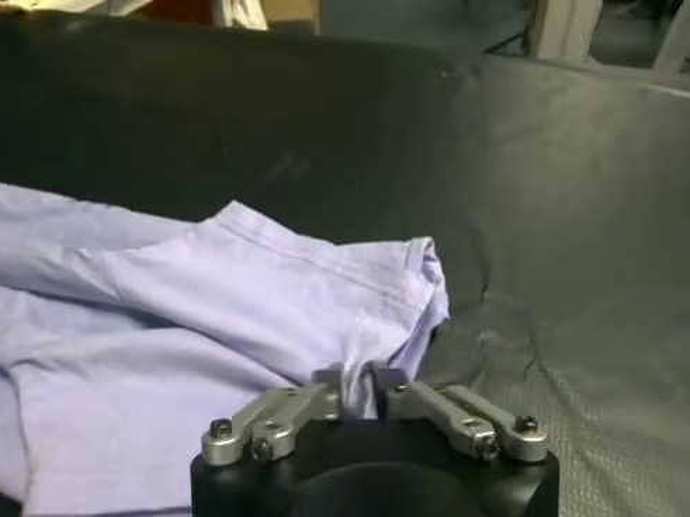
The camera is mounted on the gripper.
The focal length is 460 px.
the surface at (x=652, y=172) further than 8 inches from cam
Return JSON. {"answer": true}
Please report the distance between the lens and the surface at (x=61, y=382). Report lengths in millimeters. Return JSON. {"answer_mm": 254}
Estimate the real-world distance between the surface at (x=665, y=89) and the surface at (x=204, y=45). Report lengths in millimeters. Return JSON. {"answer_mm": 530}
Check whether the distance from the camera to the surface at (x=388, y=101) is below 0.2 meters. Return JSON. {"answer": false}
